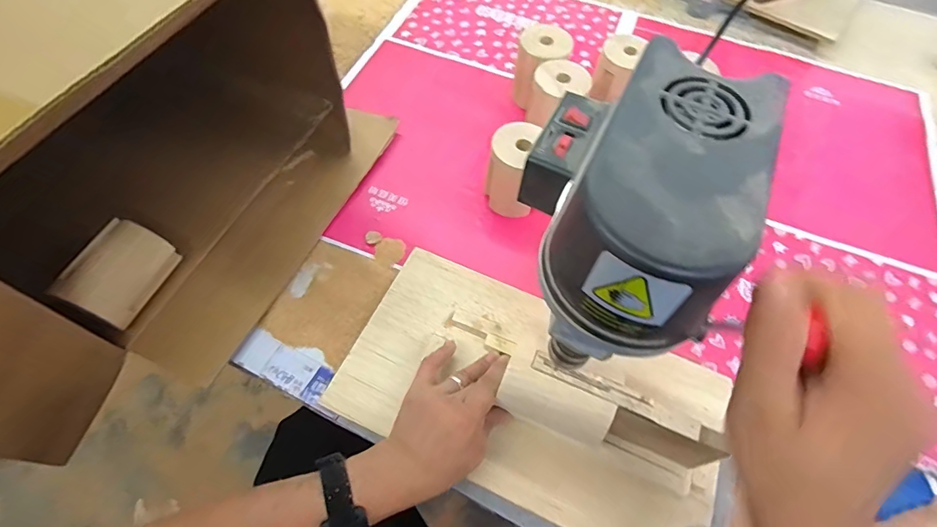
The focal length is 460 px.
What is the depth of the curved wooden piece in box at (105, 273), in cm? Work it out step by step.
Endpoints: (150, 230), (84, 311)
Actual span ≈ 11.7 cm
Span in the image = √((150 − 84)² + (311 − 230)²) = 104 px
Depth = focal length × actual span / span in the image = 460 × 11.7 / 104 = 51.8 cm
